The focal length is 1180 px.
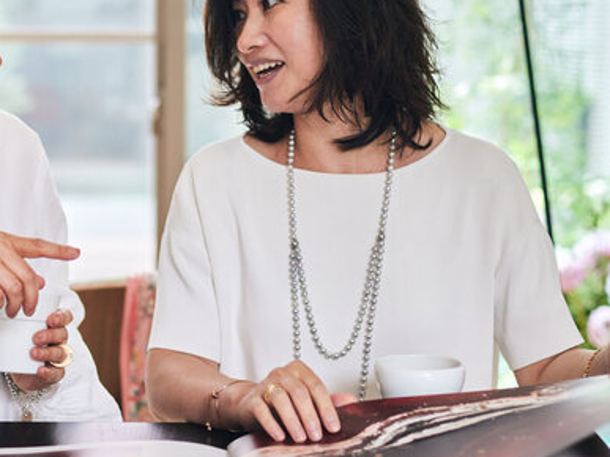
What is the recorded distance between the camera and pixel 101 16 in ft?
10.5

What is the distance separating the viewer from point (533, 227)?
63.8 inches

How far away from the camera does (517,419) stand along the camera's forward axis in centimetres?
102

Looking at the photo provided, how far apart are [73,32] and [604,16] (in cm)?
146

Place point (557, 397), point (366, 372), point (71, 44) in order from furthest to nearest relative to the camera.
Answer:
point (71, 44), point (366, 372), point (557, 397)

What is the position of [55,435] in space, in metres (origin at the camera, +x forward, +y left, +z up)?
(1.12, 0.24, -0.20)

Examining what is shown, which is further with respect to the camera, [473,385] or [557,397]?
[473,385]

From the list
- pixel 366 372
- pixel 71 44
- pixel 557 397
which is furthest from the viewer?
pixel 71 44

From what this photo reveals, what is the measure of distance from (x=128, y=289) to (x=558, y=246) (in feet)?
5.05

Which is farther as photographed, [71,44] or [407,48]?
[71,44]

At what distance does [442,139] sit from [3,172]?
2.03ft

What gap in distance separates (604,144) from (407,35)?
1.85m

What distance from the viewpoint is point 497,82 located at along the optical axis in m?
3.31

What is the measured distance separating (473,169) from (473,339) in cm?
23

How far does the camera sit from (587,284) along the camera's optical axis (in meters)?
2.90

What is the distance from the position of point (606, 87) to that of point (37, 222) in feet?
6.91

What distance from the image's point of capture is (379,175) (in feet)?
5.32

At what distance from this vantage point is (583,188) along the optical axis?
338cm

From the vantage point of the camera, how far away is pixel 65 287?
5.32 feet

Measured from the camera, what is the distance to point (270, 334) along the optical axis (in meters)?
1.59

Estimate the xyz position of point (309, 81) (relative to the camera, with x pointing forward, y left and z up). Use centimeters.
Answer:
(160, -1, 20)

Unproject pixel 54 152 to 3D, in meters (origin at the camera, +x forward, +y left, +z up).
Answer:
(3.21, 0.69, 0.21)
